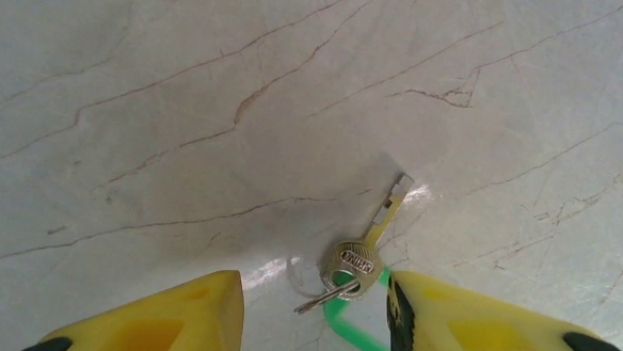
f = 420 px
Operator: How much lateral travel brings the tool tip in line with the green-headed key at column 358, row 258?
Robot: That's 0.011 m right.
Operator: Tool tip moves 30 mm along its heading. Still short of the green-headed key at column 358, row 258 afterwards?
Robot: Nope.
